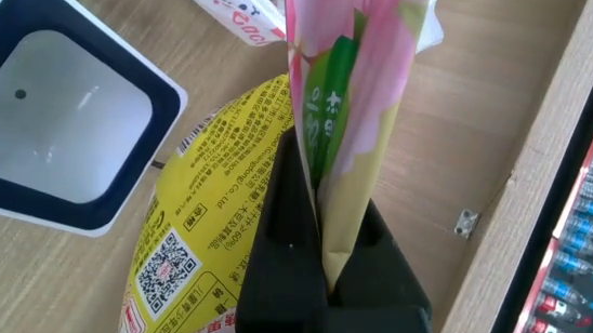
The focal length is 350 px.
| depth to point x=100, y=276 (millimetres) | 293 |
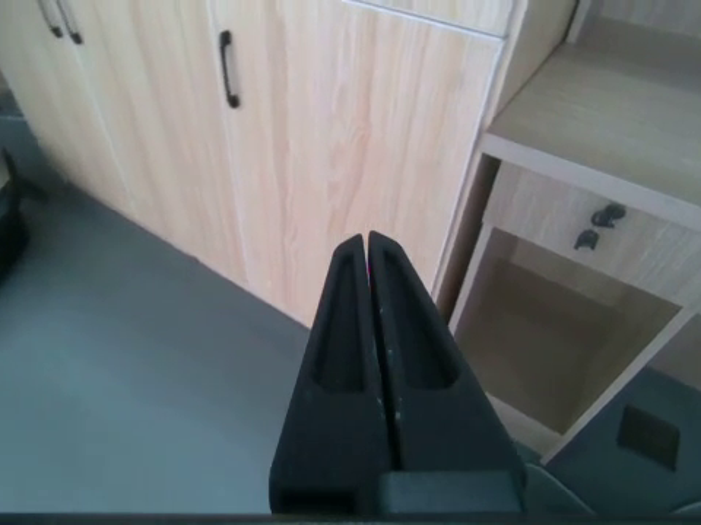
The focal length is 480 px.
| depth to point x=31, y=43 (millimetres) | 974 |
